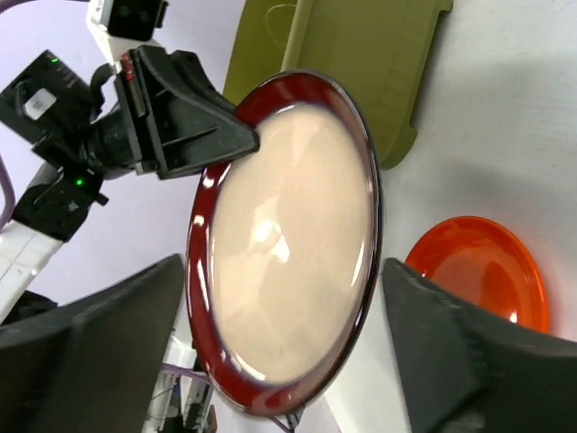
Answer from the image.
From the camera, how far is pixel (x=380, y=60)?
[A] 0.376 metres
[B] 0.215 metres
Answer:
[A] 0.376 metres
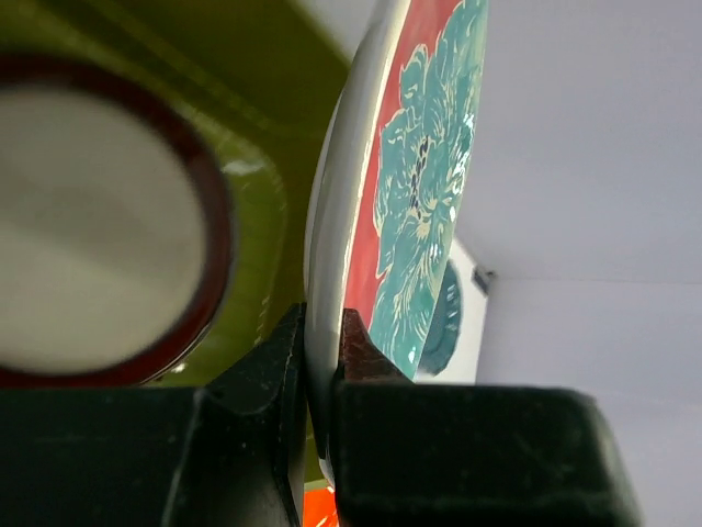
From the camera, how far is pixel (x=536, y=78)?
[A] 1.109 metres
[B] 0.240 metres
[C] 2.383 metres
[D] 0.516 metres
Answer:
[D] 0.516 metres
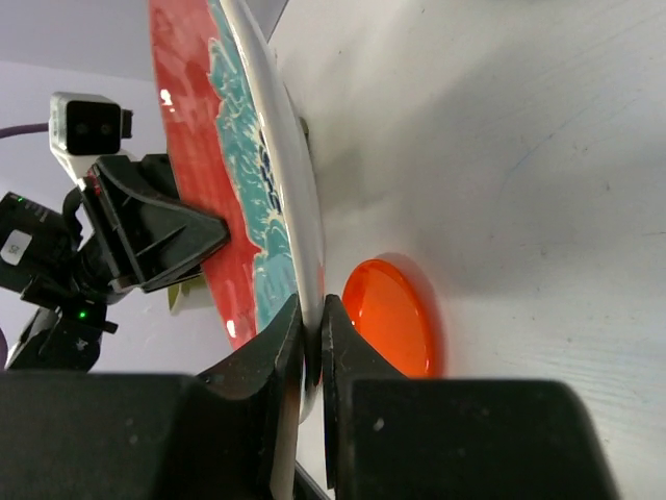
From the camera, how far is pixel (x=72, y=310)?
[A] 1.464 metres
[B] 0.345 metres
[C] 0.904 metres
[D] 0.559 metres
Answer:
[B] 0.345 metres
